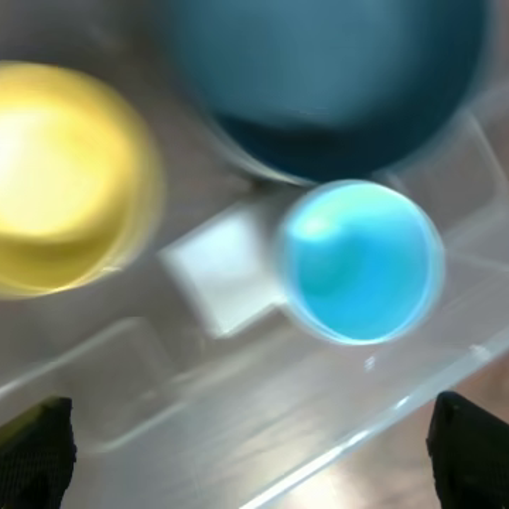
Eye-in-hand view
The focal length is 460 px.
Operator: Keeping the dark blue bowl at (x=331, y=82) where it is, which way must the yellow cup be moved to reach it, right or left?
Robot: right
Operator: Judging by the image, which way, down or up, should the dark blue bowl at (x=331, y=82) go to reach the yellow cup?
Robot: down
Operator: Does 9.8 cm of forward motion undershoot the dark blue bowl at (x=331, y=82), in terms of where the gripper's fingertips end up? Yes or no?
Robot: yes
